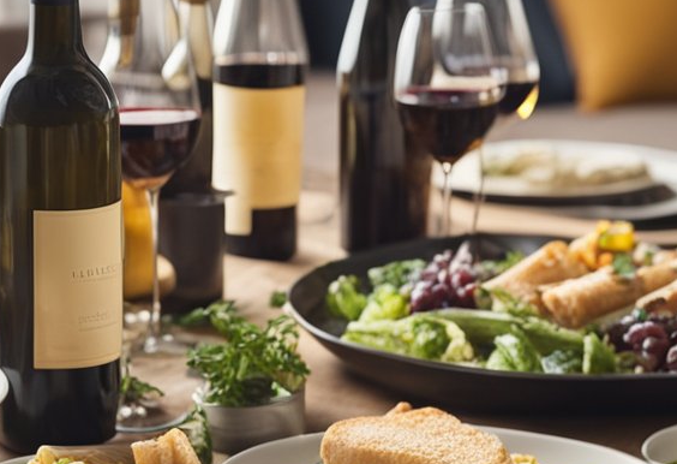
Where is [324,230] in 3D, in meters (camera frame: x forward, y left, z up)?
(2.22, 0.02, 0.00)

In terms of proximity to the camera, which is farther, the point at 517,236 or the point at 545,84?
the point at 545,84

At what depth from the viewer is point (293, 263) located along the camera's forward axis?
2028 mm

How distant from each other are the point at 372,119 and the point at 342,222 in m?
0.14

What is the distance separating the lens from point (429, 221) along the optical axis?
2.19m

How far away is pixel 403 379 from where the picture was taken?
1.47 meters

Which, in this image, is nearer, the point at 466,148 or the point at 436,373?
the point at 436,373

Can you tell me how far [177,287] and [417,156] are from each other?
0.43 meters

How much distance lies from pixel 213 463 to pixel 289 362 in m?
0.11

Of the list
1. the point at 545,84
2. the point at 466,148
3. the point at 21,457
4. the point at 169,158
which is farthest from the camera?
the point at 545,84

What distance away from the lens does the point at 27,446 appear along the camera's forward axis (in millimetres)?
1339

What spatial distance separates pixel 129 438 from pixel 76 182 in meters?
0.23

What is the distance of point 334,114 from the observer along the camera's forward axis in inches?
171

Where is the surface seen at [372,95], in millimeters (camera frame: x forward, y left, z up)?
(2085, -44, 174)

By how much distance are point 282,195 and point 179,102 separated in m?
0.45

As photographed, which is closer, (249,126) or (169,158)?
(169,158)

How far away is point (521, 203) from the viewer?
2.32 m

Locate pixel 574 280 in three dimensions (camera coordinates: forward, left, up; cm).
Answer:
(168, -25, -5)

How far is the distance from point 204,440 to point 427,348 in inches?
13.1

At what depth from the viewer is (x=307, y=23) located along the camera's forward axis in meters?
4.83

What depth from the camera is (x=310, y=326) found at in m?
1.57

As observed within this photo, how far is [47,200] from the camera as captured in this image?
50.2 inches

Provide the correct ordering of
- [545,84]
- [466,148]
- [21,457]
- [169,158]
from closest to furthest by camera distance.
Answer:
[21,457]
[169,158]
[466,148]
[545,84]
